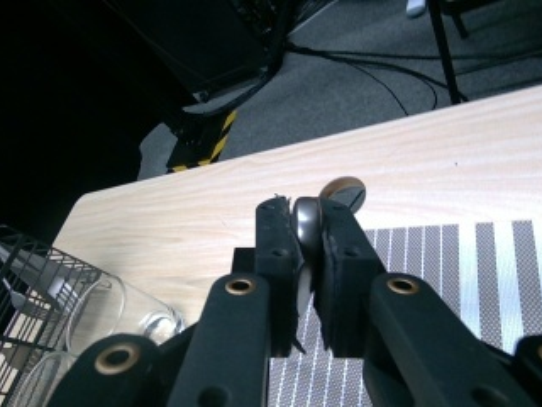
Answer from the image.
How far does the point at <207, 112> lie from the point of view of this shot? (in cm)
Roughly 181.8 cm.
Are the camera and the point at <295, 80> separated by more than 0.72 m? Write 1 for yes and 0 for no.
1
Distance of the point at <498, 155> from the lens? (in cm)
Close to 29.0 cm.
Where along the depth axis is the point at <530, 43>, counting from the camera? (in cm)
Depth: 107.1 cm.
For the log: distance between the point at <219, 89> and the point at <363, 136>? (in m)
My estimate is 1.640 m.
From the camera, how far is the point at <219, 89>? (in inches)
I'd say 74.5 in.
